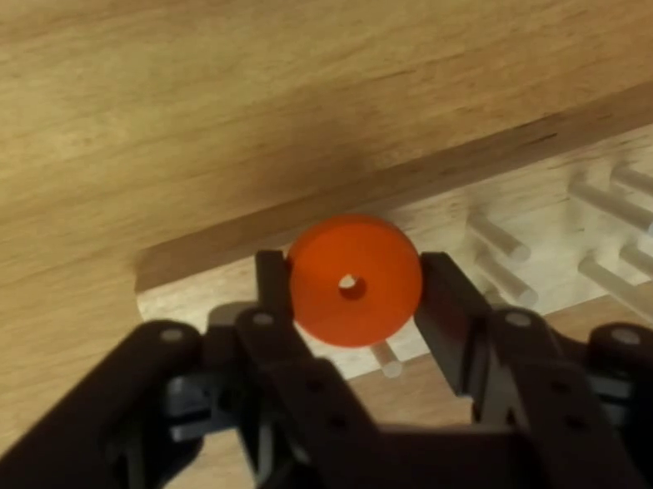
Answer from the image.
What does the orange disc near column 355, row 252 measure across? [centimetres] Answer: Roughly 3.5 centimetres.
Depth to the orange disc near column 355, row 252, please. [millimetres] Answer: Roughly 155 millimetres.
